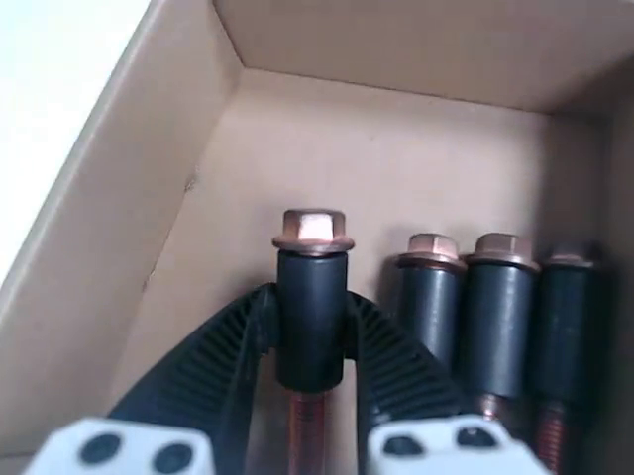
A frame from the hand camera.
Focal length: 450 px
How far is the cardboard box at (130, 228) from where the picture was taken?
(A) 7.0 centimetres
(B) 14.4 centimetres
B

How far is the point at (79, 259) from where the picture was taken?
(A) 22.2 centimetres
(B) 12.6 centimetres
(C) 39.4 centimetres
B

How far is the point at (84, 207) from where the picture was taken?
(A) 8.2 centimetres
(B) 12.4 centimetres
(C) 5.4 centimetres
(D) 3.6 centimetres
B

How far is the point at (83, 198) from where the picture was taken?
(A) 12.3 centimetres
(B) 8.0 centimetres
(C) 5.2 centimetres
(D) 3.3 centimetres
A

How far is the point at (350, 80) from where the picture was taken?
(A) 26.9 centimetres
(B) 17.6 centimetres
B

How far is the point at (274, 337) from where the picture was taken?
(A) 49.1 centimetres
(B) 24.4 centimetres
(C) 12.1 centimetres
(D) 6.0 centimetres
C

